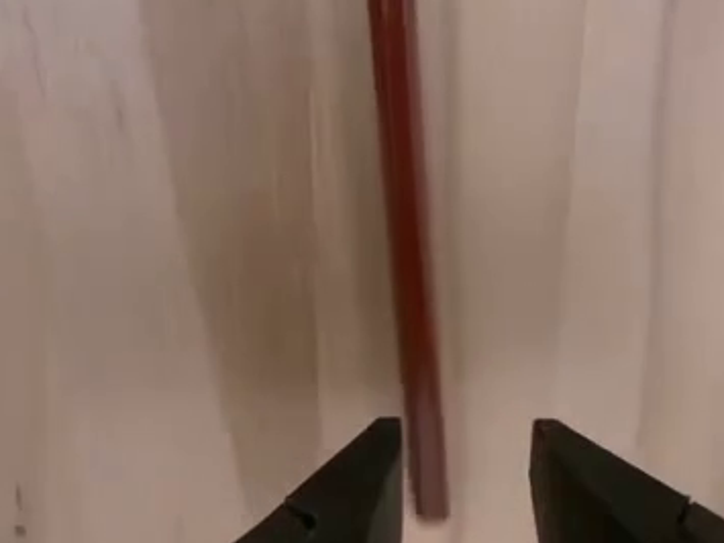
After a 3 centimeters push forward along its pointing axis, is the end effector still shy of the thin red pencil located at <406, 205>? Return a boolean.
False
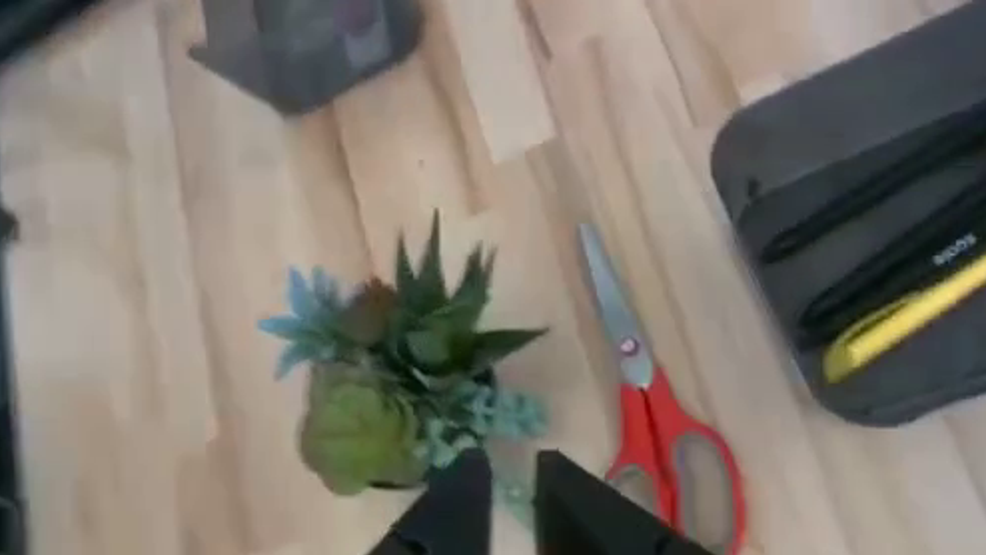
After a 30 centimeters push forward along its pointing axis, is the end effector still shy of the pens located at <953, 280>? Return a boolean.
False
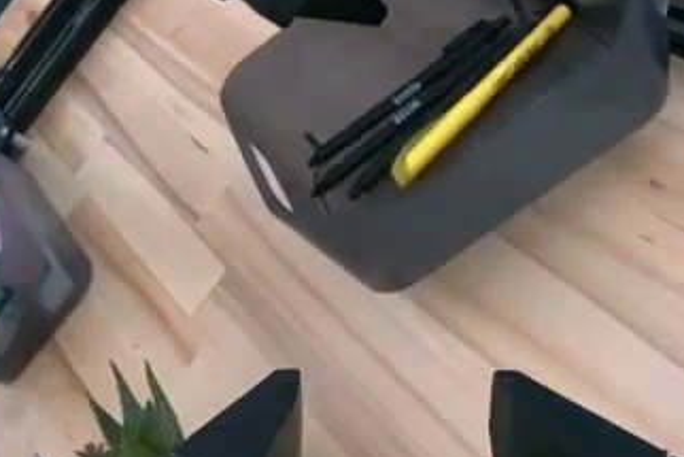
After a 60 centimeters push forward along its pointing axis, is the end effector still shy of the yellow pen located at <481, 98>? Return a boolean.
False
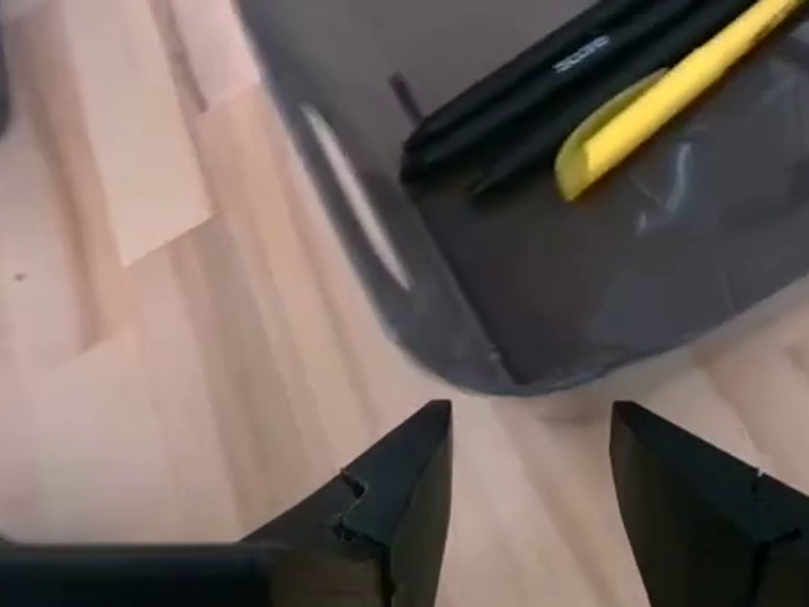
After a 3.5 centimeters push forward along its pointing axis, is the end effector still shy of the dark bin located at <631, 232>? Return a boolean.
True
